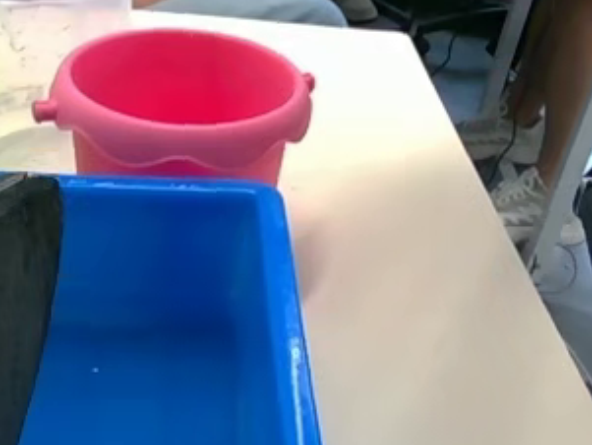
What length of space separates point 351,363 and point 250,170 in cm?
9.4

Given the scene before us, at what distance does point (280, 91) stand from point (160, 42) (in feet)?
0.217

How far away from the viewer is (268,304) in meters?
0.244

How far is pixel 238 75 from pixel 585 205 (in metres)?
0.299

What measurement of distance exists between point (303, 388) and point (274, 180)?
15.1 centimetres

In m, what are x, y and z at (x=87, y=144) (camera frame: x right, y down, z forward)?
(-0.088, -0.032, 0.323)

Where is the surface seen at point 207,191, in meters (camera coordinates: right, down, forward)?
(-0.034, -0.011, 0.289)

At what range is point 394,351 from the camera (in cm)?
34.7

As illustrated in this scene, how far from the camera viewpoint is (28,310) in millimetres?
83

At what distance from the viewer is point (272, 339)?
230mm

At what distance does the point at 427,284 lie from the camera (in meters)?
0.390

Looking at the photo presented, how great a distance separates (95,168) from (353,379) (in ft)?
0.471

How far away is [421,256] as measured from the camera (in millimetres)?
410

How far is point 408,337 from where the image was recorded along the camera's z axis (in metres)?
0.356

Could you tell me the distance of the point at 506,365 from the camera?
0.351m

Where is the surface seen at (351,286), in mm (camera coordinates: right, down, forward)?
(26, 32, 380)

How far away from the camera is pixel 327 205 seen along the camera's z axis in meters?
0.436

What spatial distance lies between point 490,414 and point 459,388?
0.057ft
